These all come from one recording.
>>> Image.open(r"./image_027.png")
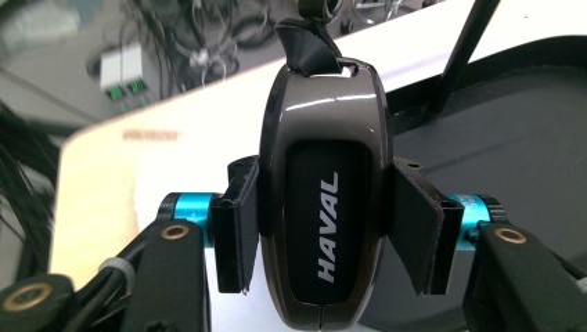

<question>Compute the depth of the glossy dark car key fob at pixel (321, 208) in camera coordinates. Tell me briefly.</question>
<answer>That's 84 mm.</answer>
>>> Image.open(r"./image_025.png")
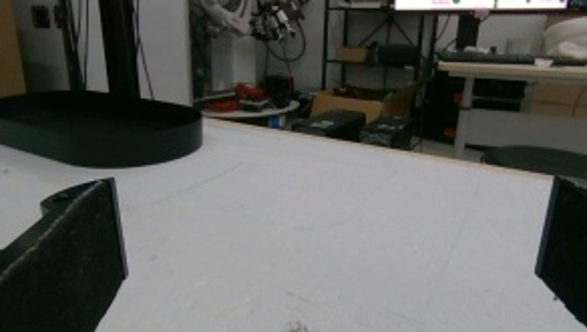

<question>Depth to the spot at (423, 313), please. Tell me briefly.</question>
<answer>About 206 mm from the camera.</answer>
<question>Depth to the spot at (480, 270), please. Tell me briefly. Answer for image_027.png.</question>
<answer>63 mm.</answer>
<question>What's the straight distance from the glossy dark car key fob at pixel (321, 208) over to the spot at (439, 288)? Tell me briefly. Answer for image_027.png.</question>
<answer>Roughly 34 mm in a straight line.</answer>
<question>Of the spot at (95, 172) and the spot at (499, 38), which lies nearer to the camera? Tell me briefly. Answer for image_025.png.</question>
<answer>Pretty sure it's the spot at (95, 172).</answer>
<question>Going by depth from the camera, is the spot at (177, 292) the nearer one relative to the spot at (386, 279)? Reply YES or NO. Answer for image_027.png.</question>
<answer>YES</answer>
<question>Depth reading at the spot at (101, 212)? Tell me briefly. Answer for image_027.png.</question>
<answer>Roughly 269 mm.</answer>
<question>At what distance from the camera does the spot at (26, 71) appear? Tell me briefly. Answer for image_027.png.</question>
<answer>Estimated at 1706 mm.</answer>
